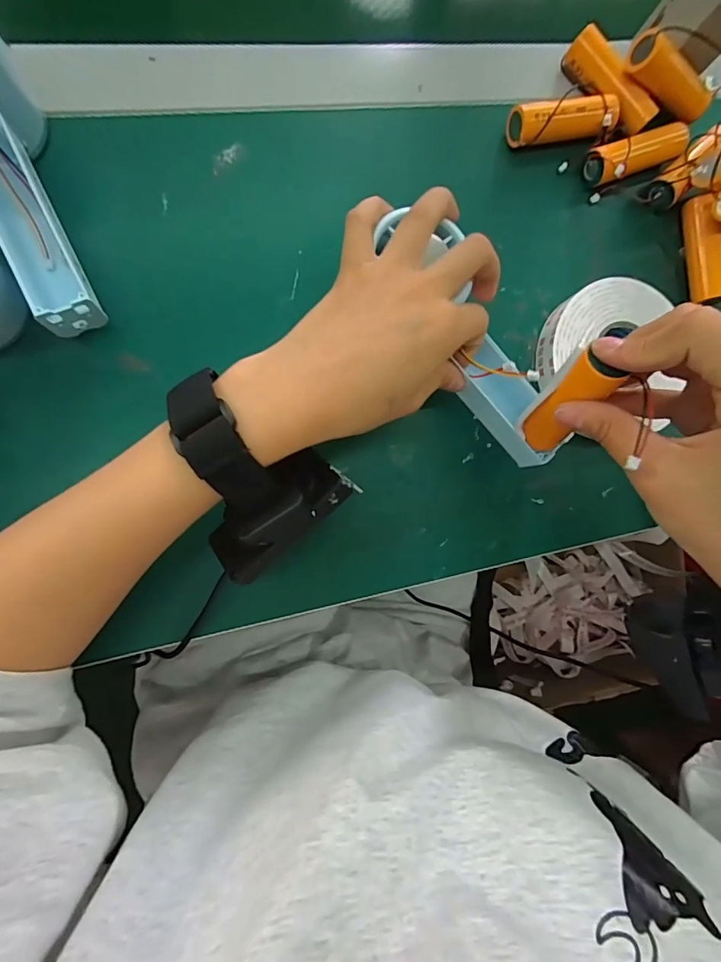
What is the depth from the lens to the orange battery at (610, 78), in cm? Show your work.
Edge pixels: (573, 41), (644, 128)
Physical size across the view ≈ 7.5 cm
Size in pixels = √((644 − 573)² + (128 − 41)²) = 112 px
Focal length ≈ 450 px
Distance = focal length × physical size ÷ size in pixels = 450 × 7.5 ÷ 112 = 30.1 cm
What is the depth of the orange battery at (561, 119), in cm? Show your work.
Edge pixels: (505, 128), (619, 113)
Physical size across the view ≈ 7.5 cm
Size in pixels = √((619 − 505)² + (128 − 113)²) = 115 px
Distance = focal length × physical size ÷ size in pixels = 450 × 7.5 ÷ 115 = 29.3 cm
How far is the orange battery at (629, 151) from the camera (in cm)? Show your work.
Edge pixels: (582, 172), (689, 138)
Physical size across the view ≈ 7.7 cm
Size in pixels = √((689 − 582)² + (172 − 138)²) = 112 px
Distance = focal length × physical size ÷ size in pixels = 450 × 7.7 ÷ 112 = 30.9 cm
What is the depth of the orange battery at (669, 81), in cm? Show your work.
Edge pixels: (634, 41), (705, 112)
Physical size across the view ≈ 6.6 cm
Size in pixels = √((705 − 634)² + (112 − 41)²) = 100 px
Distance = focal length × physical size ÷ size in pixels = 450 × 6.6 ÷ 100 = 29.7 cm
